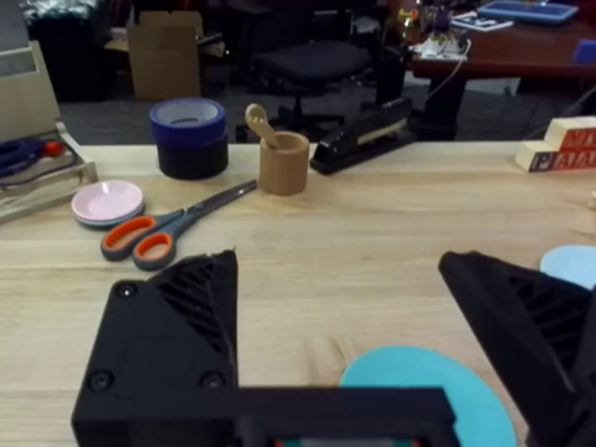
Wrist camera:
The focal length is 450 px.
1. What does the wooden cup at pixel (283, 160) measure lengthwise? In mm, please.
Roughly 79 millimetres.
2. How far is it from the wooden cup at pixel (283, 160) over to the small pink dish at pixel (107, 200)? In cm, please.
Looks like 21.0 centimetres.
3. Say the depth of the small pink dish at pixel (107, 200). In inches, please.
Roughly 20.7 inches from the viewpoint.
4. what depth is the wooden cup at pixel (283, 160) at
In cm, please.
Somewhere near 52.1 centimetres.
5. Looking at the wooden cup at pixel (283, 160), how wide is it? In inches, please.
It's about 2.2 inches across.
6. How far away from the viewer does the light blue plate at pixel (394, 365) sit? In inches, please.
I'd estimate 13.5 inches.
